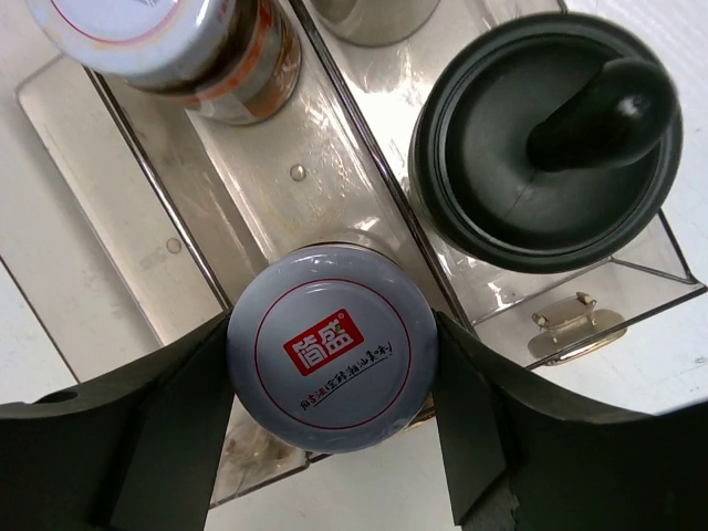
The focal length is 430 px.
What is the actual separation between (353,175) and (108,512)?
0.576 ft

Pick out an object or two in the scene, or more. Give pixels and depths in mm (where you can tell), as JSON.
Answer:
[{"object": "big black cap", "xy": [542, 137], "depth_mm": 90}, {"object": "clear rack", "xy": [134, 188]}]

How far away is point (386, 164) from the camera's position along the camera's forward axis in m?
0.205

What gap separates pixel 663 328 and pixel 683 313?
0.037 feet

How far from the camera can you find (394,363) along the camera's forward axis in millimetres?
125

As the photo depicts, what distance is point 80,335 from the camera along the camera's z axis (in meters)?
0.249

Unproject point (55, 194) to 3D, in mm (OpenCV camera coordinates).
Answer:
(-164, -43, 236)

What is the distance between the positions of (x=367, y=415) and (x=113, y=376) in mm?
70

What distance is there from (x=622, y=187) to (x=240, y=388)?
115 mm

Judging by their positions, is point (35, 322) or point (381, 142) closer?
point (381, 142)

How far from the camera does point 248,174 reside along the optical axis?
0.222 m

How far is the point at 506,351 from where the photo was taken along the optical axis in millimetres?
223

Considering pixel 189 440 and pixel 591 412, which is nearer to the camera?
pixel 591 412

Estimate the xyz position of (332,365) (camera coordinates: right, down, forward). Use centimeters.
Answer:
(-0.6, 2.7, 12.6)

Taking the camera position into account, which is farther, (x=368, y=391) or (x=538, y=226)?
(x=368, y=391)

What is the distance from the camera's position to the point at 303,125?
21.5cm

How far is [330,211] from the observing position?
0.725ft

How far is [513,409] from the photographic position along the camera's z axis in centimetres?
7.1
